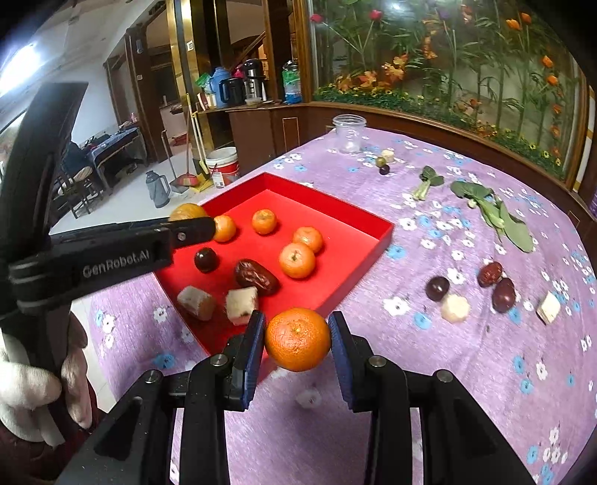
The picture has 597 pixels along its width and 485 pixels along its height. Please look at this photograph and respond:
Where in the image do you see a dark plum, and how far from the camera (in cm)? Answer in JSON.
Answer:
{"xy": [205, 259], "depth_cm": 25.1}

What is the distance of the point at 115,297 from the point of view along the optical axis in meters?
0.234

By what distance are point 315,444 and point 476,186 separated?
0.519 meters

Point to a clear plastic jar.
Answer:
(350,133)

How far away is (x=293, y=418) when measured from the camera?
14.7 centimetres

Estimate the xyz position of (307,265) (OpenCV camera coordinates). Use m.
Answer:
(0.012, 0.008, 0.229)

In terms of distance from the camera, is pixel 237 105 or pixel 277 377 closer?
pixel 277 377

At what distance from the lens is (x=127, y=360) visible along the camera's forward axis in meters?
0.175

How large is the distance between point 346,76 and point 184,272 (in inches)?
57.78

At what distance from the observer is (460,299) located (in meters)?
0.187

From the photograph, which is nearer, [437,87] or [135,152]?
[437,87]

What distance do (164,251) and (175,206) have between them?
2100mm

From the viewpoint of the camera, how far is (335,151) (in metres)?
0.502

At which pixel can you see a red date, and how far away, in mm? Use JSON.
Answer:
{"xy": [256, 277], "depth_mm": 221}

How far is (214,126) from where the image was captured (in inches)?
71.08

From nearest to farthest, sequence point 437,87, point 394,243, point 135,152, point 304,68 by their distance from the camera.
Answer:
point 394,243 < point 437,87 < point 304,68 < point 135,152

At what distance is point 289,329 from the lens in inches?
4.09

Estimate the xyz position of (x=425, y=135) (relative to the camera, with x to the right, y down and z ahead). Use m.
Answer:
(0.725, -0.682, 0.992)

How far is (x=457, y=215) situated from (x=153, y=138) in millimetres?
3866

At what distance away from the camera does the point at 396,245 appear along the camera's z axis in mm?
272
